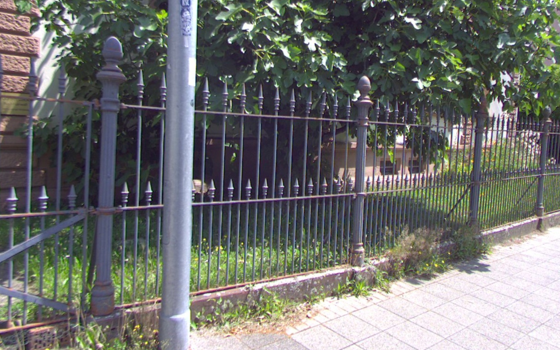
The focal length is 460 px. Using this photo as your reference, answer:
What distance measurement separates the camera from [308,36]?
13.5ft

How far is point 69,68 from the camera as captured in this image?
2350 millimetres

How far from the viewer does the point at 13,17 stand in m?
5.42

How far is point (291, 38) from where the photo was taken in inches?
166

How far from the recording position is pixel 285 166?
6.56 meters

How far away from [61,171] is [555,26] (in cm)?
643

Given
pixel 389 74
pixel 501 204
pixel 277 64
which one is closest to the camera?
pixel 277 64

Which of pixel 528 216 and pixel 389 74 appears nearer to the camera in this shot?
pixel 389 74

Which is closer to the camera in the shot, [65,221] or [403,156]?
[65,221]

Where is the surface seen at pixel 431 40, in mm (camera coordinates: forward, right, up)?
(4536, 1521, 1299)

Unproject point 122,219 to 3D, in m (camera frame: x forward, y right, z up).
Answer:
(5.33, -1.81, -0.49)

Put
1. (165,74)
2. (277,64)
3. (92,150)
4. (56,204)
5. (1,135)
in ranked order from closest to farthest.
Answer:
(1,135), (165,74), (277,64), (56,204), (92,150)

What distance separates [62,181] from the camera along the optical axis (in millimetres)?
2430

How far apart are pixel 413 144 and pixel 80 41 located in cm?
521

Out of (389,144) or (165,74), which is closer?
(165,74)

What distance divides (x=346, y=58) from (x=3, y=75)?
309cm

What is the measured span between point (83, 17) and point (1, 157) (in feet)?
6.09

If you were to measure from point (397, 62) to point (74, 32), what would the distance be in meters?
3.12

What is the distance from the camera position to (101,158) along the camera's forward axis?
6.36 metres

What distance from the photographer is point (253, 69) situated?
13.5 ft

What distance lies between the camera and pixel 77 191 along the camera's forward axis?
2461mm

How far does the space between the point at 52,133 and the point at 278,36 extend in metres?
3.19

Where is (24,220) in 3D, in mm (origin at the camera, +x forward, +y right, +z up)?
(4928, -2730, -468)
